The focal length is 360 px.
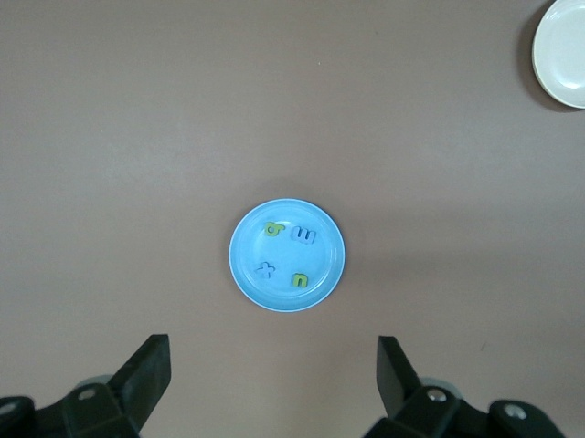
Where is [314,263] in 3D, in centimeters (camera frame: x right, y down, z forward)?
(3.5, 7.2, 63.3)

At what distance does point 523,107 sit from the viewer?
2.033ft

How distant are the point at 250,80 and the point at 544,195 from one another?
56.3cm

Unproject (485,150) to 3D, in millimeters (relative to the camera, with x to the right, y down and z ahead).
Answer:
(338, -130, 626)

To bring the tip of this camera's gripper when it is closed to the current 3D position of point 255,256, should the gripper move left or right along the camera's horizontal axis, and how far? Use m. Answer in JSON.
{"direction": "left", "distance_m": 0.060}

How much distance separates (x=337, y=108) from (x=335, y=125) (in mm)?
30

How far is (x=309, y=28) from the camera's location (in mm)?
594

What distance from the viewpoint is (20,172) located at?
60.5 cm

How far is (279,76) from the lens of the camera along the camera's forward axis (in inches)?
23.66

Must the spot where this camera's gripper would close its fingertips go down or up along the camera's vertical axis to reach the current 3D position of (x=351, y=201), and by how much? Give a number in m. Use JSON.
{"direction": "up", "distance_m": 0.101}

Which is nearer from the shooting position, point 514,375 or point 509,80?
point 509,80

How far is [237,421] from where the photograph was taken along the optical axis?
667 mm

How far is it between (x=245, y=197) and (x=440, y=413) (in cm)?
54.9

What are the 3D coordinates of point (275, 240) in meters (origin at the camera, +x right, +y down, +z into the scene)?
(-0.035, 0.031, 0.627)

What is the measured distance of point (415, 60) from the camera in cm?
60.5

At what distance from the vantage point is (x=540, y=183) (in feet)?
2.084

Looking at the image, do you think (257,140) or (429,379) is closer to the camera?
(257,140)

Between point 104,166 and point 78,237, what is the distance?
135 millimetres

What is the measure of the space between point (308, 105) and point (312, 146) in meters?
0.070

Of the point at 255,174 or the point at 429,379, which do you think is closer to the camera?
the point at 255,174

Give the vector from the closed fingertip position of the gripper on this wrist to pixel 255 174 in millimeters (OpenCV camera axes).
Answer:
(-59, -146, 454)

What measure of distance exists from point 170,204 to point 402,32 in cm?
49.8

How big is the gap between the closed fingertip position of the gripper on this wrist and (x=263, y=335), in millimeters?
509

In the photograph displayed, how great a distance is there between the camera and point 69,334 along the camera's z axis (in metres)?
0.639

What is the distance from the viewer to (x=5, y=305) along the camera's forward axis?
0.629 m
